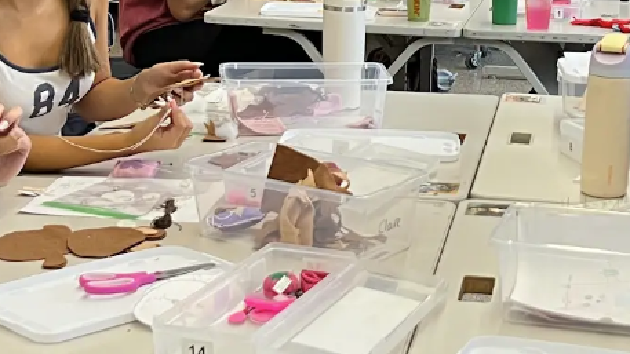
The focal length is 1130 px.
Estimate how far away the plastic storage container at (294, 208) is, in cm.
159.2
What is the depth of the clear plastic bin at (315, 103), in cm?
210.7
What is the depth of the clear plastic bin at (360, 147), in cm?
191.3
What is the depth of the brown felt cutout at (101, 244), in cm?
159.1
